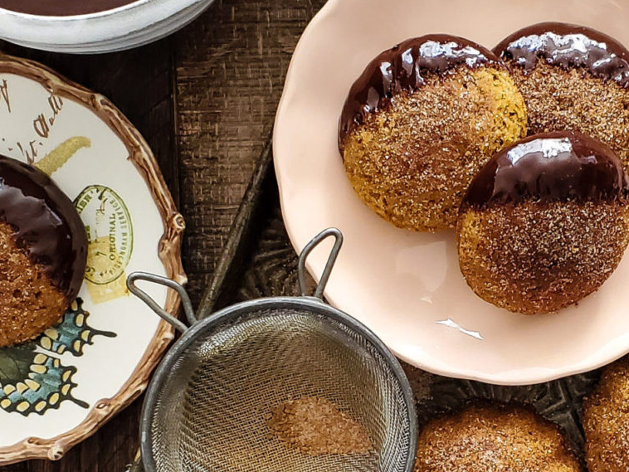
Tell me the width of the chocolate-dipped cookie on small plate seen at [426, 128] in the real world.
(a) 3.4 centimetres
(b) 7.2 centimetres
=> (b) 7.2 centimetres
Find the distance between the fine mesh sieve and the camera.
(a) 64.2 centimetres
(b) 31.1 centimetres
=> (a) 64.2 centimetres
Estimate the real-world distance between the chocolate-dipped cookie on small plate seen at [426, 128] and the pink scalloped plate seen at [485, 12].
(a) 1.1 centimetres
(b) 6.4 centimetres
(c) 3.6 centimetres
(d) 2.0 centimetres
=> (b) 6.4 centimetres
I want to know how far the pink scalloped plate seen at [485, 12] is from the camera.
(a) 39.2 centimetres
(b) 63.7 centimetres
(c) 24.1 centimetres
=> (b) 63.7 centimetres
